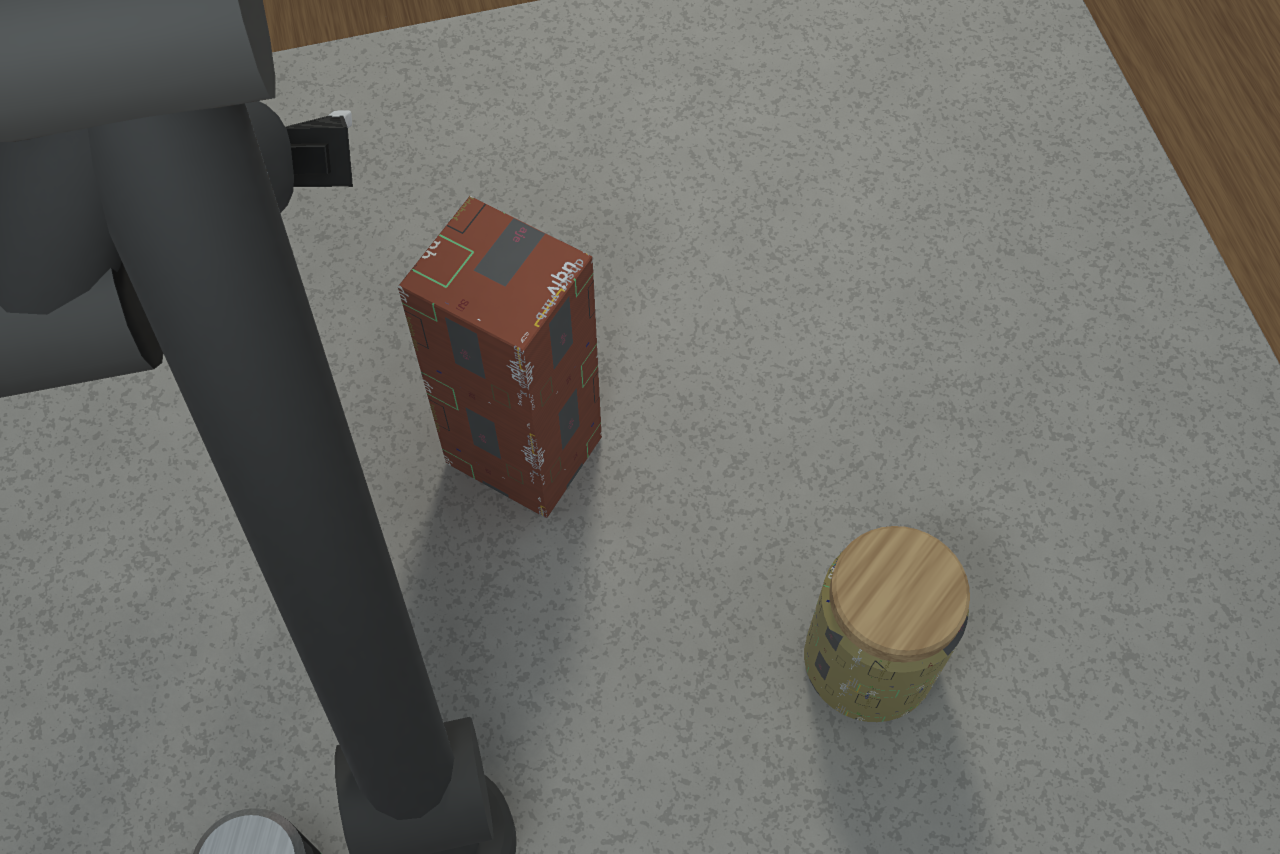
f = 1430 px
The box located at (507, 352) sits 70.7 cm from the camera.
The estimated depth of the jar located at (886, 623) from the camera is 72.2 cm.
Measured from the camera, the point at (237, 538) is 87.0 cm away.
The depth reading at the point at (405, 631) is 55.5 cm.
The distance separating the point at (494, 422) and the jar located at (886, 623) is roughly 23.9 cm.
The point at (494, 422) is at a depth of 79.3 cm.
